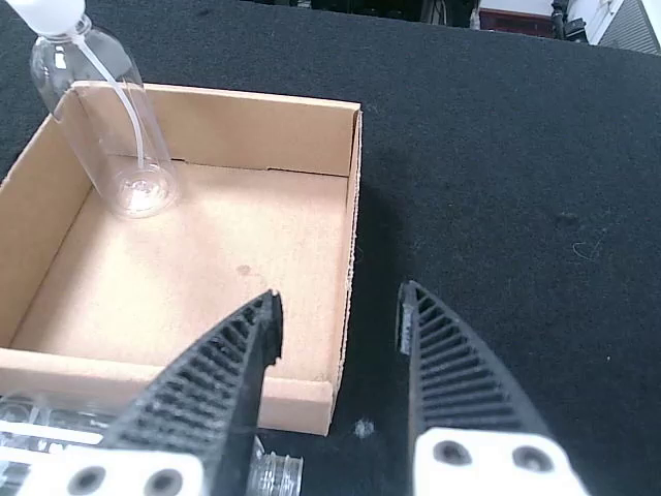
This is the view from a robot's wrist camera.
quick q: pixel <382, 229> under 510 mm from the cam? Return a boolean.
true
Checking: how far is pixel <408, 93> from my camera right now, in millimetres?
304
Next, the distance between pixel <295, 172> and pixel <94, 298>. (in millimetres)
119
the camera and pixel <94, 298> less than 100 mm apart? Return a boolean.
false
